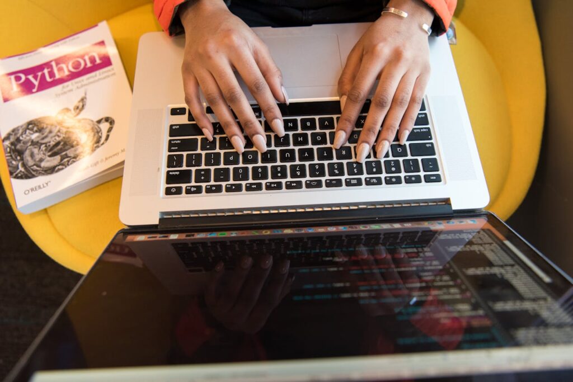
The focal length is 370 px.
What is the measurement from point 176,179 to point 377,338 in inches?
12.7

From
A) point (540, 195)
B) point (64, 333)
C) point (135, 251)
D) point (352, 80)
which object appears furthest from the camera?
point (540, 195)

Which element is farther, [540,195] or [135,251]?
[540,195]

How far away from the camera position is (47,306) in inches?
39.3

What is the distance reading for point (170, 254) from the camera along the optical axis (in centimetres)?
46

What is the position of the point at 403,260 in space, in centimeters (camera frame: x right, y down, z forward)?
(14, 8, 44)

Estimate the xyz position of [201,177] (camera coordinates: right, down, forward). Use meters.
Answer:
(-0.12, -0.02, 0.51)

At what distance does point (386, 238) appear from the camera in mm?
466

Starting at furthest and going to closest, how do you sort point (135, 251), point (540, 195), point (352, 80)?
point (540, 195), point (352, 80), point (135, 251)

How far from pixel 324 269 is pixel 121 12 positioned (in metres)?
0.67

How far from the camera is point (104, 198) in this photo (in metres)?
0.59

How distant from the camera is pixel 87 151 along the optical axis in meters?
0.59

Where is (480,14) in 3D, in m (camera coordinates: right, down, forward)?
(0.36, -0.33, 0.69)

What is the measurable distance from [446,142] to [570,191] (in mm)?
238

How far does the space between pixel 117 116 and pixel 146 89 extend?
8 centimetres

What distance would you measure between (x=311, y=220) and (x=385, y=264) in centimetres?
11

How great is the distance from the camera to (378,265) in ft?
1.43

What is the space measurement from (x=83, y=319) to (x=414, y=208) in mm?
420

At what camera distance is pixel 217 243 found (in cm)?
47

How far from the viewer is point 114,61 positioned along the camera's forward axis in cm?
66

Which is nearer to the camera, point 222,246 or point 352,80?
point 222,246

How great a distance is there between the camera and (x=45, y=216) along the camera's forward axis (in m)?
0.59

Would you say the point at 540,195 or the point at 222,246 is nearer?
the point at 222,246
